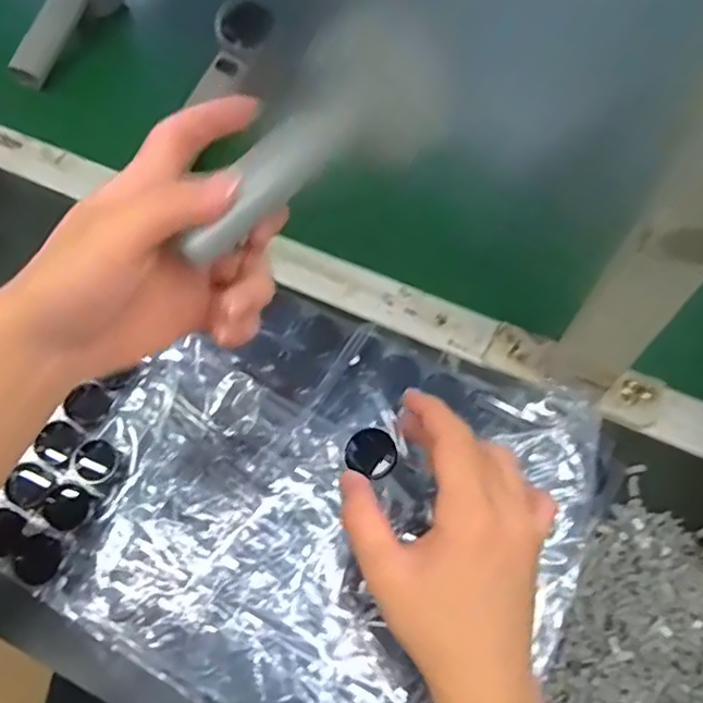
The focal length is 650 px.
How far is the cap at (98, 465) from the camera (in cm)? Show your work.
Edges: (96, 439), (95, 485)
True span ≈ 2.9 cm
Span in the image = √((96 - 95)² + (485 - 439)²) = 46 px
Distance = focal length × true span / span in the image = 650 × 2.9 / 46 = 41.0 cm
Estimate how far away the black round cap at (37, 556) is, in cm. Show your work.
Edges: (37, 533), (37, 586)
True span ≈ 3.3 cm
Span in the image = 586 - 533 = 53 px
Distance = focal length × true span / span in the image = 650 × 3.3 / 53 = 40.5 cm
